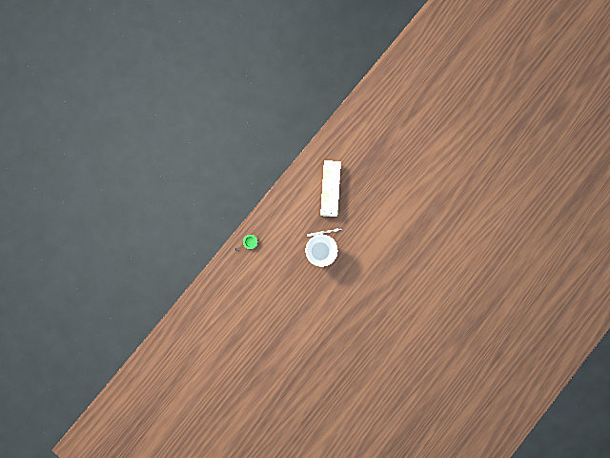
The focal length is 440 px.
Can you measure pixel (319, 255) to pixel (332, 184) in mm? 170 mm.
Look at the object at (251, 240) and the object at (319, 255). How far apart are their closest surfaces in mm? 123 mm.
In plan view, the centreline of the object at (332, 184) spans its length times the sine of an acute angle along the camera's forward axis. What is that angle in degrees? 86 degrees.
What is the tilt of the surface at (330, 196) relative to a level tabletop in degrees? 0 degrees.
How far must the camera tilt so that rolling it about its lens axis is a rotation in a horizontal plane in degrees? 4 degrees.
